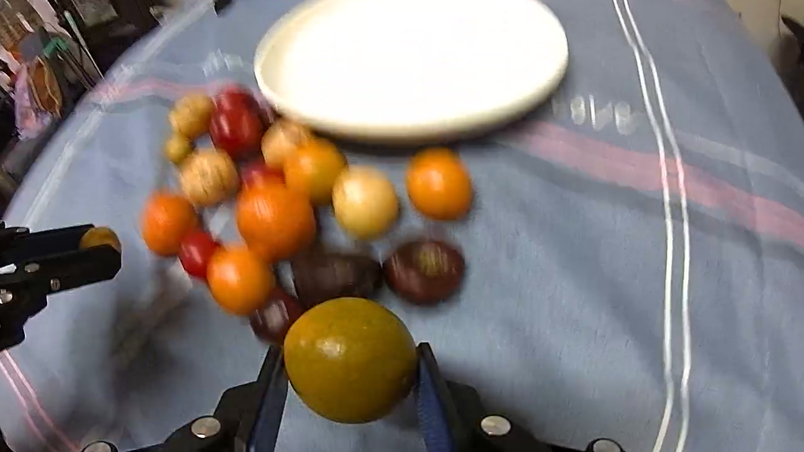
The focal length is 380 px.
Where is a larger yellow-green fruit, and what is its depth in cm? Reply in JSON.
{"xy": [348, 352], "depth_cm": 10.3}
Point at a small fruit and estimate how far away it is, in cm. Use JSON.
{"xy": [241, 279], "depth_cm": 20.4}
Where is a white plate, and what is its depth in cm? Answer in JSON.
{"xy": [445, 53], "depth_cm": 28.6}
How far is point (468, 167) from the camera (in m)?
0.231
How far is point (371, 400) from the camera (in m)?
0.104
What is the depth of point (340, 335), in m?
0.106
